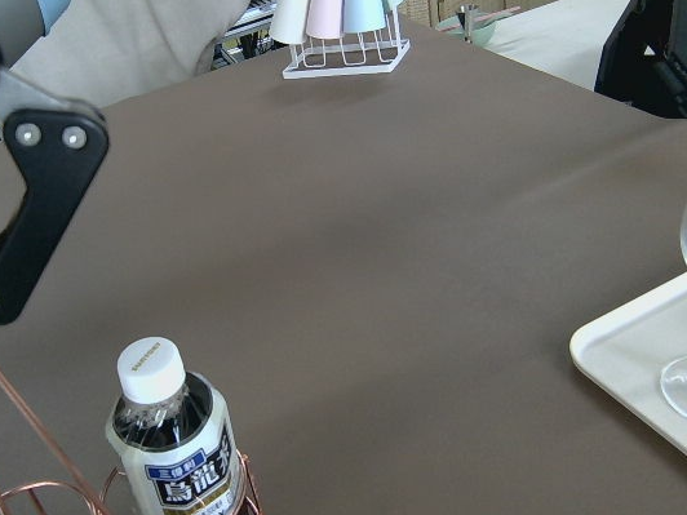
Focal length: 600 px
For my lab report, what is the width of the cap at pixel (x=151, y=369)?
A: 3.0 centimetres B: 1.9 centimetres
A
